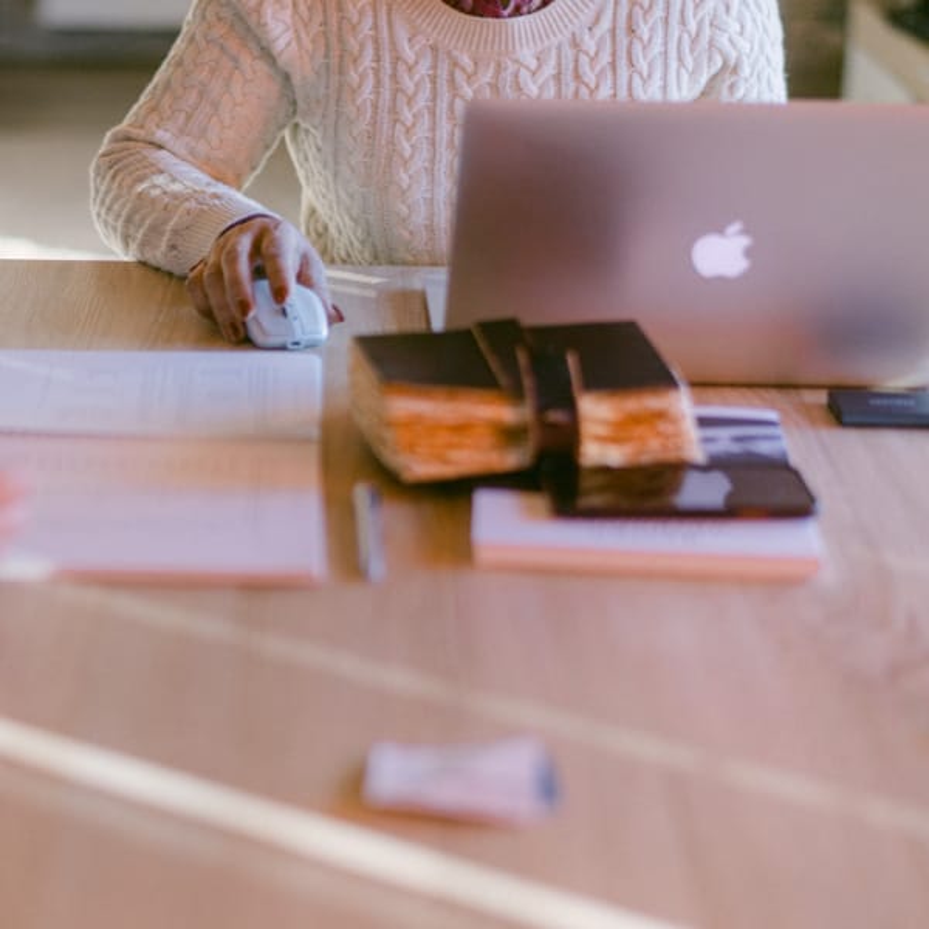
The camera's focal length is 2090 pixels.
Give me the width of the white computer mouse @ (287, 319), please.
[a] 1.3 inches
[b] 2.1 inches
b
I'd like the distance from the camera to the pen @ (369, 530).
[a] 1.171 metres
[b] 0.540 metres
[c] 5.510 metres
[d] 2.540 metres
a
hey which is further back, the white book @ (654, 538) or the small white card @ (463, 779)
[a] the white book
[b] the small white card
a
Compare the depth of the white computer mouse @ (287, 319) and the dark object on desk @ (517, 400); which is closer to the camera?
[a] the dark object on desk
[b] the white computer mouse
a
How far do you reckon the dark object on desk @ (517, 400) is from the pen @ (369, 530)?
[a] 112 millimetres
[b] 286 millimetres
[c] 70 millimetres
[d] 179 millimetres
a
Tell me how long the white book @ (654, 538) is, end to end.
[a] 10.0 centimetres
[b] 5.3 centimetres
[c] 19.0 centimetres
c
